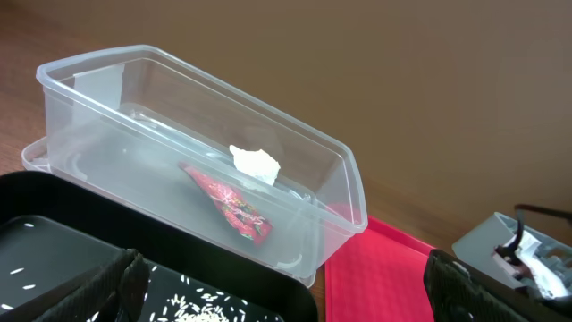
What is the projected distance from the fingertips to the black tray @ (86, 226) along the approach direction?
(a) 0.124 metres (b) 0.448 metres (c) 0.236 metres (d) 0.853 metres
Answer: (a)
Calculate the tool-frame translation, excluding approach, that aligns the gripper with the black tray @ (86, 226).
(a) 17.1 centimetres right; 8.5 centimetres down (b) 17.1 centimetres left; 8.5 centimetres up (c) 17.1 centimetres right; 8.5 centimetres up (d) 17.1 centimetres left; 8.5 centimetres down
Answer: (d)
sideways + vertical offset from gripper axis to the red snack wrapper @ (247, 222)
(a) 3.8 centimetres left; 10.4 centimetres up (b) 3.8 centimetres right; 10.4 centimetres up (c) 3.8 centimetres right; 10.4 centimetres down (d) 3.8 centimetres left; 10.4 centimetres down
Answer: (d)
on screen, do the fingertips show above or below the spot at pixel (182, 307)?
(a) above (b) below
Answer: (a)
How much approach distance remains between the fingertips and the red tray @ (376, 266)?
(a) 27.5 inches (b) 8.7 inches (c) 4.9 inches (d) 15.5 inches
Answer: (b)
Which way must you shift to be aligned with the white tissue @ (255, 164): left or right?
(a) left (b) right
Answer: (a)
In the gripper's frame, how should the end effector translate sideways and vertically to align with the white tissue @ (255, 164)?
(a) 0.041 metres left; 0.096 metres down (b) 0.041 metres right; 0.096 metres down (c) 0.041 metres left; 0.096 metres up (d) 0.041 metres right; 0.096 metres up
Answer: (a)
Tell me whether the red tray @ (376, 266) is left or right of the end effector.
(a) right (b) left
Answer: (a)
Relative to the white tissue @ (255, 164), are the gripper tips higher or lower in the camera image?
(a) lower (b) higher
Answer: (a)
